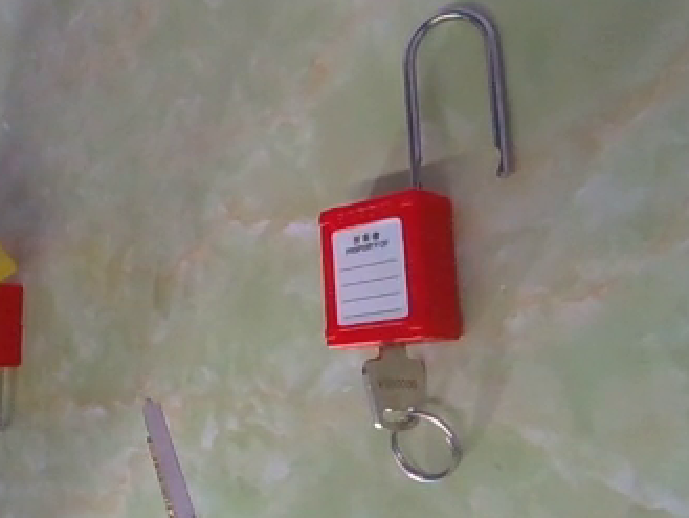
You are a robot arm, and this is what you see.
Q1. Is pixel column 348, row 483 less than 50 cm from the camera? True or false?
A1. True

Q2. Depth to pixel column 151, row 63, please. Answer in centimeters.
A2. 36.9 cm

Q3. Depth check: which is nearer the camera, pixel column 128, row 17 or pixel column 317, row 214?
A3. Pixel column 317, row 214

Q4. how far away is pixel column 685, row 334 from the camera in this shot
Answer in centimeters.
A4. 21.8 cm

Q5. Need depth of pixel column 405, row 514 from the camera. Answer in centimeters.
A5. 26.6 cm

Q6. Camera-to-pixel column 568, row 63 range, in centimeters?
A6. 24.2 cm

